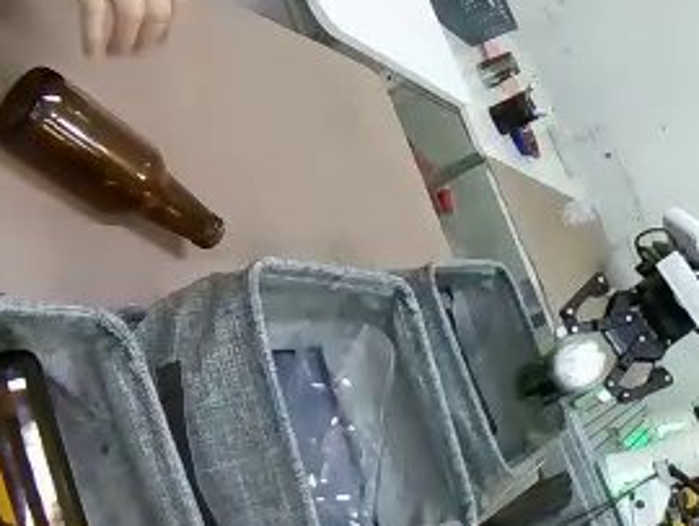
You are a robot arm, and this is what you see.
The distance from the camera to the point at (x=182, y=86) exceeds that to the point at (x=78, y=418) by 304 millimeters.
The point at (x=330, y=3) lies at roughly 1280 millimeters from the camera.
The point at (x=107, y=91) is at a depth of 698 millimeters.
Along the camera's viewing axis, the point at (x=148, y=415) is 487 millimeters out.
Weighing the point at (x=666, y=50) against the point at (x=544, y=141) for camera distance, the nearer is the point at (x=544, y=141).
distance from the point at (x=148, y=415) to the point at (x=182, y=86) is roughly 398 millimeters
